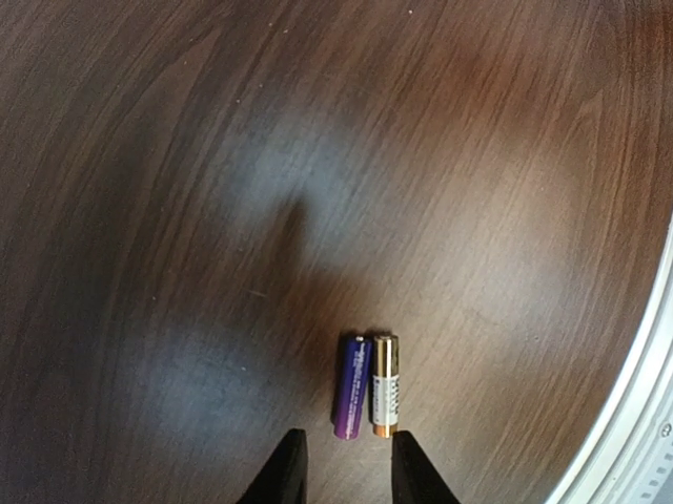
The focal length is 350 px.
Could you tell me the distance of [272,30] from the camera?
134mm

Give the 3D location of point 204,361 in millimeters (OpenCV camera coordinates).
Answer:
(-59, 42, 136)

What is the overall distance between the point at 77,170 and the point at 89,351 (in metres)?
0.08

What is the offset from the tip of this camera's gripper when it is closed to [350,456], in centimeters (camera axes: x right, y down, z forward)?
(0.1, 3.4, 5.0)

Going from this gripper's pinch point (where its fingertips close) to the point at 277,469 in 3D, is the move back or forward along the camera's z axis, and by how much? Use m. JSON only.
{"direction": "back", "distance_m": 0.023}

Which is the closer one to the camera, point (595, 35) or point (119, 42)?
point (119, 42)

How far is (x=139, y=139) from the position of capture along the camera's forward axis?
131 millimetres

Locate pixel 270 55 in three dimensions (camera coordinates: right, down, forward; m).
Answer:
(-0.033, -0.091, 0.134)

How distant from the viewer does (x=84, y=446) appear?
13.2 cm

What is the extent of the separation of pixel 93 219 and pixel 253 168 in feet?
0.26

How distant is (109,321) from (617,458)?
29.7 centimetres

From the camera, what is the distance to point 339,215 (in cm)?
13.9

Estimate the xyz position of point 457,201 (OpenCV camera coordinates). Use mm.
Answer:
(47, -26, 143)

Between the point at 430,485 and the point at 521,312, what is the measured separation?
10.7 cm

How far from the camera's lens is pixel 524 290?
0.15 meters

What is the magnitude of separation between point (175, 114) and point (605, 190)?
21.2cm

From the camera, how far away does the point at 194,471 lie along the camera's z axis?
0.14m

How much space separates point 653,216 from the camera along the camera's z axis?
0.502 feet

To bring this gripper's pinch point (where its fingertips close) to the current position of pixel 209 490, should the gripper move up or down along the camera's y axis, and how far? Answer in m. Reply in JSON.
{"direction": "down", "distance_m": 0.058}

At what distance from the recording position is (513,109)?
144 mm

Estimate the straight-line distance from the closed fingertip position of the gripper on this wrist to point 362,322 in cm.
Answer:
5.6

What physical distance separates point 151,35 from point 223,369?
16.0 centimetres

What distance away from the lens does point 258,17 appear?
0.436 ft
